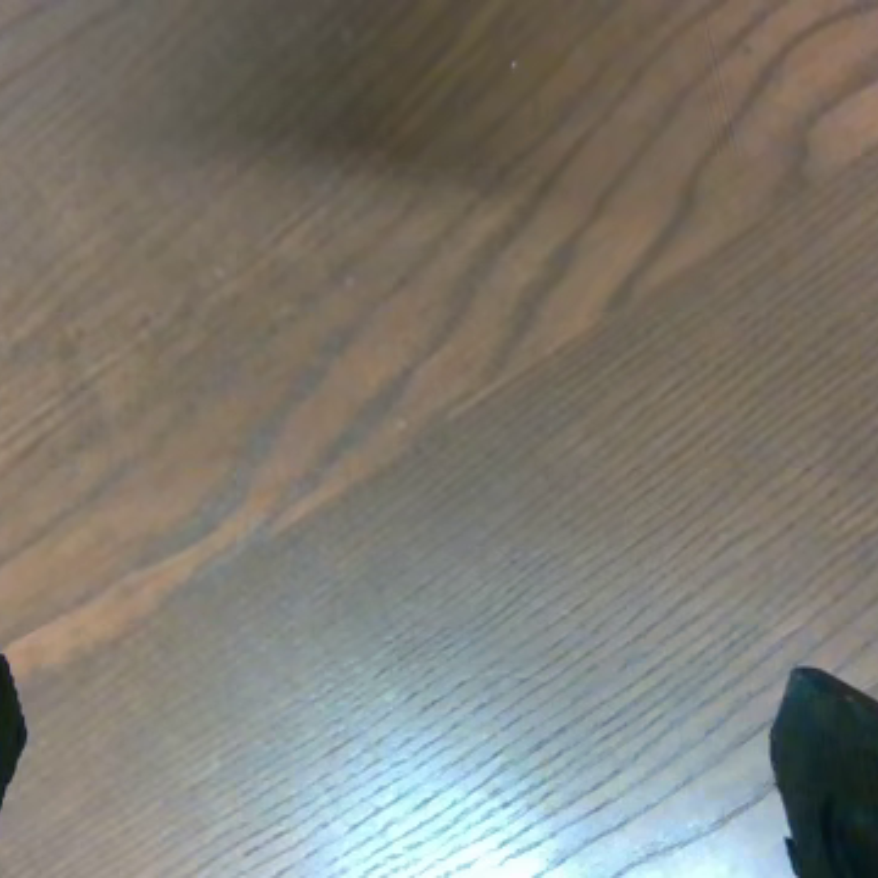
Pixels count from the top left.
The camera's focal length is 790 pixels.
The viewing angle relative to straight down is 3 degrees.
